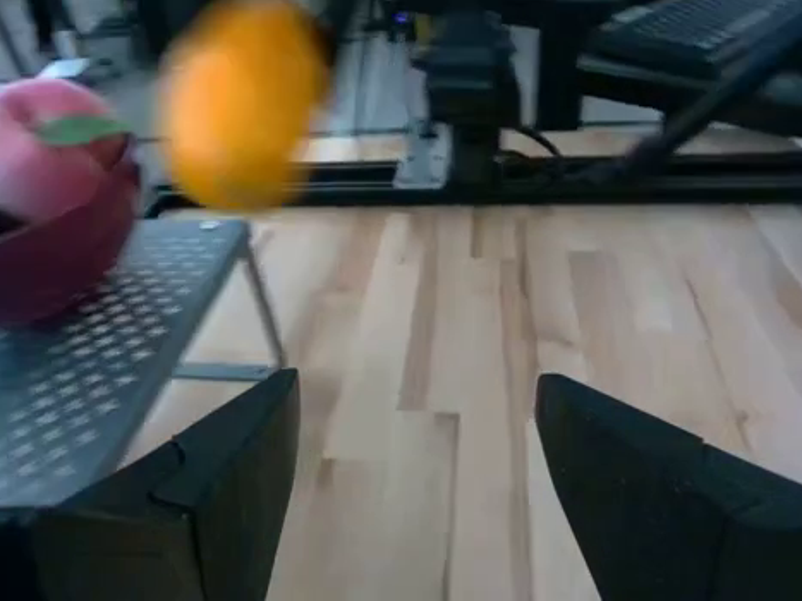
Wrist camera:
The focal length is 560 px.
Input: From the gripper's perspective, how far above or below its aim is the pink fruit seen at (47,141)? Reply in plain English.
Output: Target offset 3.6 cm up.
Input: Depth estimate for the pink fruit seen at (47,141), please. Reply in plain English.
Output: It's 25.0 cm away.
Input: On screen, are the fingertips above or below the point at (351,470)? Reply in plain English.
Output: In the picture, the fingertips are above the point at (351,470).
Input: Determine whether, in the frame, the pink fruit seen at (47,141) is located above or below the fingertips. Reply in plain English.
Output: The pink fruit seen at (47,141) appears above the fingertips in the frame.
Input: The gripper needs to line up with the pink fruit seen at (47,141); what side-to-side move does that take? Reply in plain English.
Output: 15.7 cm to the left.
